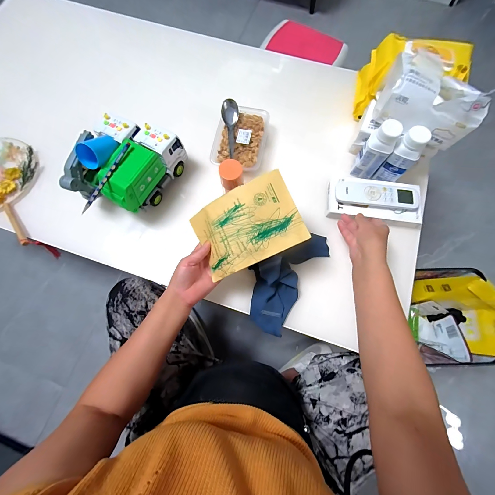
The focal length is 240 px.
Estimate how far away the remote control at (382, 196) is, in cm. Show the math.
Edges: (335, 190), (419, 199)
Physical size across the view ≈ 18.0 cm
Size in the image = sqrt((419 - 335)^2 + (199 - 190)^2) = 84 px
Distance = focal length * physical size / size in the image = 240 * 18.0 / 84 = 51.4 cm
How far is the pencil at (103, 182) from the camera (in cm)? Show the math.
Edges: (129, 143), (82, 214)
Physical size across the view ≈ 15.9 cm
Size in the image = sqrt((129 - 82)^2 + (214 - 143)^2) = 85 px
Distance = focal length * physical size / size in the image = 240 * 15.9 / 85 = 44.9 cm
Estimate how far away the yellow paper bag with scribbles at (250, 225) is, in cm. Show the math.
Edges: (200, 243), (293, 201)
Physical size across the view ≈ 17.4 cm
Size in the image = sqrt((293 - 200)^2 + (243 - 201)^2) = 102 px
Distance = focal length * physical size / size in the image = 240 * 17.4 / 102 = 40.9 cm
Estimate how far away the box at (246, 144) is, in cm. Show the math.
Edges: (259, 109), (245, 171)
Physical size across the view ≈ 15.4 cm
Size in the image = sqrt((259 - 245)^2 + (171 - 109)^2) = 64 px
Distance = focal length * physical size / size in the image = 240 * 15.4 / 64 = 57.8 cm
